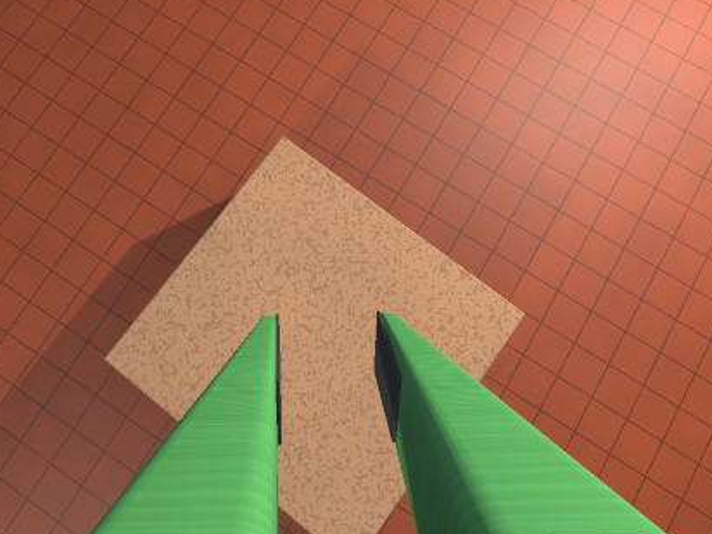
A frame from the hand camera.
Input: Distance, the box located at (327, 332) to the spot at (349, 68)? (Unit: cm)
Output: 19.3
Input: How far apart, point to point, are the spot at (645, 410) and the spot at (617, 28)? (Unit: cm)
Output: 25.6
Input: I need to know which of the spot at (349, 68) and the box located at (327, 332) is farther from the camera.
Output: spot at (349, 68)
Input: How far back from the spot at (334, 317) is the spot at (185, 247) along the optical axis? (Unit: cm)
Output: 6.4
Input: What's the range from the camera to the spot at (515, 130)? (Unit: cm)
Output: 35.9
